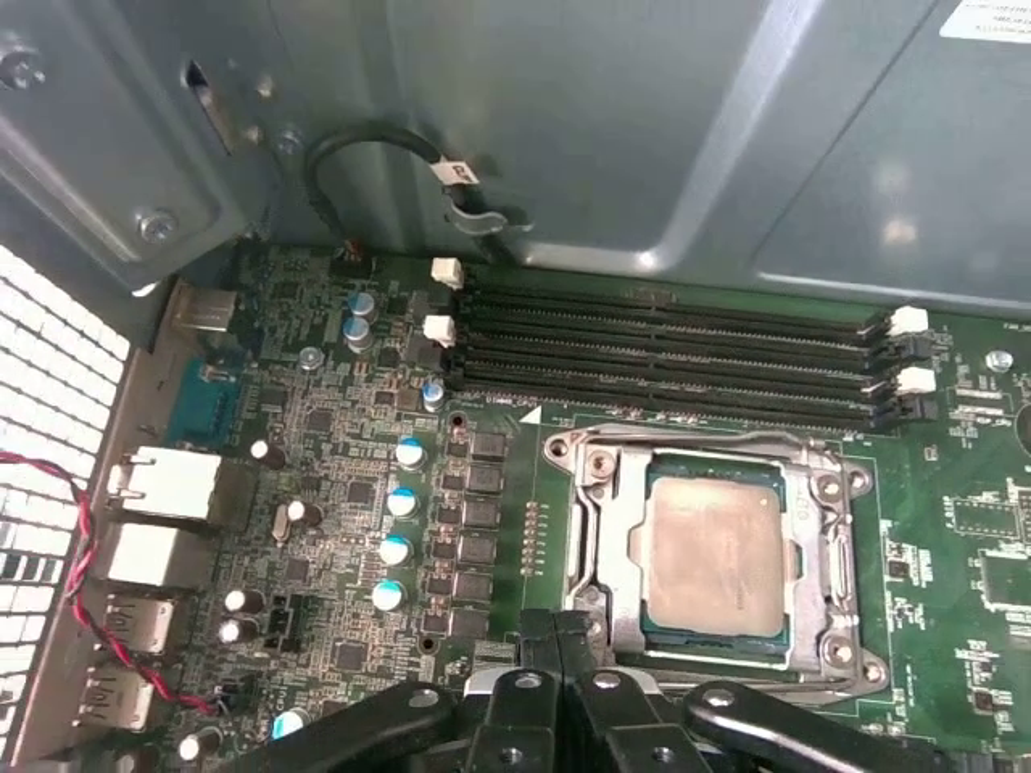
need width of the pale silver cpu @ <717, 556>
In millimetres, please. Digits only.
44

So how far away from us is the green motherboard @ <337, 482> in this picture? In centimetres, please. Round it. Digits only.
19

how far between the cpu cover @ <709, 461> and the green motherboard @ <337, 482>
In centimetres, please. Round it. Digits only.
11

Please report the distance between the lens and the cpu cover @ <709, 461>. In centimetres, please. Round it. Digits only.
20

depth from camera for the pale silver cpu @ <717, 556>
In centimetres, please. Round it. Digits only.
18

